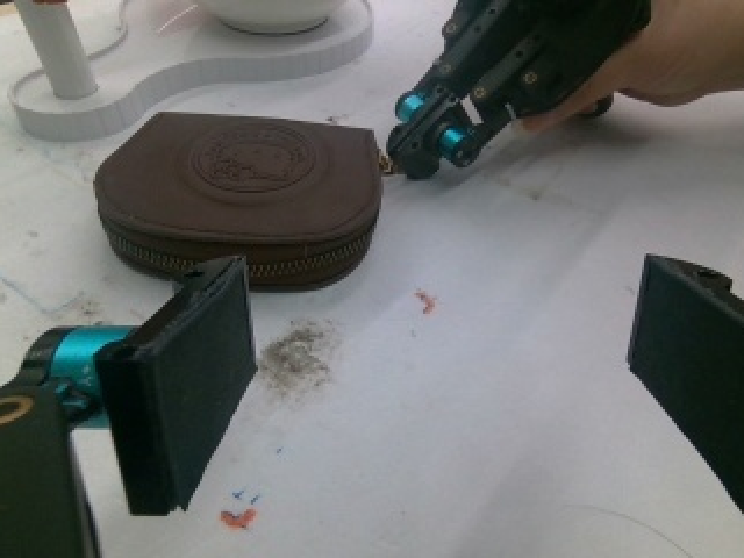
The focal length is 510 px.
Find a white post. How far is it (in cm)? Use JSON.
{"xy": [59, 61], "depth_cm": 24.0}
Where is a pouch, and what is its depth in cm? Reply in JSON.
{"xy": [247, 187], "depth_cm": 19.2}
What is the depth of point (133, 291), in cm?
18.7
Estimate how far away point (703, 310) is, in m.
0.082
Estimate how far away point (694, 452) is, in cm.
16.4
